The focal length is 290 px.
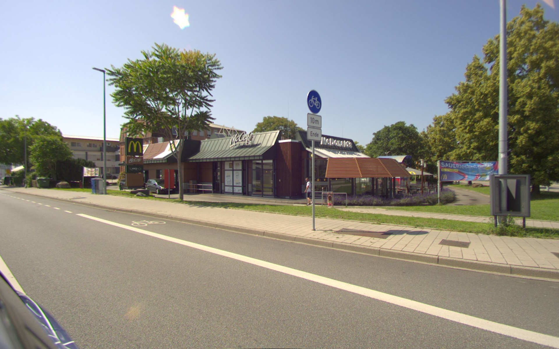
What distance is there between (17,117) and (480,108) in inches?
2596

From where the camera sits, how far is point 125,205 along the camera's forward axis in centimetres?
1471

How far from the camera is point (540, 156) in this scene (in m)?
18.4

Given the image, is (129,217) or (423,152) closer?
(129,217)

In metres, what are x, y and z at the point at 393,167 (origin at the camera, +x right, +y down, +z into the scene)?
(9.04, -0.42, 22.19)

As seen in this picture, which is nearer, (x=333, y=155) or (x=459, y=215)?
(x=459, y=215)

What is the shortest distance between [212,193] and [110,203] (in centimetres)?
1159

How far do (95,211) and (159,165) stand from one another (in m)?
20.2

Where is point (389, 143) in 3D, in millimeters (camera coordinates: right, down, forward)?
(19453, -4936, 49381)

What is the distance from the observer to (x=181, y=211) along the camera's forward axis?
38.6 feet

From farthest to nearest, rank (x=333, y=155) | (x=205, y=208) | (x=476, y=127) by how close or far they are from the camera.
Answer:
(x=333, y=155) > (x=476, y=127) > (x=205, y=208)

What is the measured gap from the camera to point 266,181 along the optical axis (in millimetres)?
23992

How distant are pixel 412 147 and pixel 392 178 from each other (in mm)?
25422

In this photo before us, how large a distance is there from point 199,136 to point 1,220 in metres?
61.0

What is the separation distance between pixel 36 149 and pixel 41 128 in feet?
48.3

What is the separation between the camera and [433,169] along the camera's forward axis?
50710 millimetres

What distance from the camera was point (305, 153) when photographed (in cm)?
2322

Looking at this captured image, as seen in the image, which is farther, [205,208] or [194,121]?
[194,121]

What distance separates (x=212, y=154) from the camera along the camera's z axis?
27.2 metres

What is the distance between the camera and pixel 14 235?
758 centimetres

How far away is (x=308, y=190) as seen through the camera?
62.0 feet

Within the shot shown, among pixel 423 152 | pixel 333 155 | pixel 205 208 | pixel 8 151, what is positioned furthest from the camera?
pixel 8 151

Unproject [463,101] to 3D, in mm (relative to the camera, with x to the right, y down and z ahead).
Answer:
(13328, -4981, 20497)
